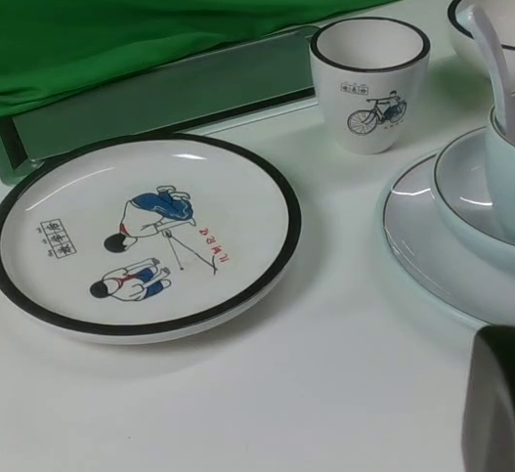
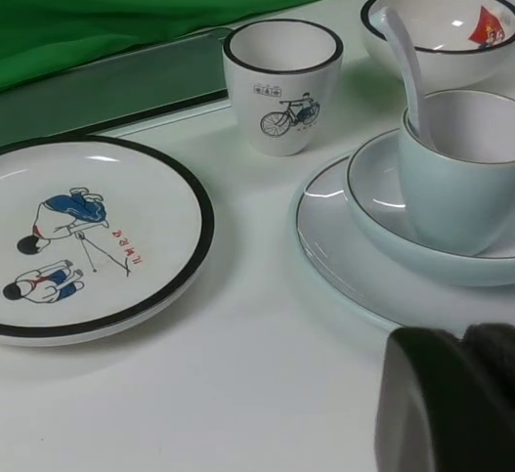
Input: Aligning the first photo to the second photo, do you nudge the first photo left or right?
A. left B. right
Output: A
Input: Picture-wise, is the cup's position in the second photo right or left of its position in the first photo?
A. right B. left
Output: B
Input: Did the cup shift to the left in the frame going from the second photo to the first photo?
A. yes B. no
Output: B
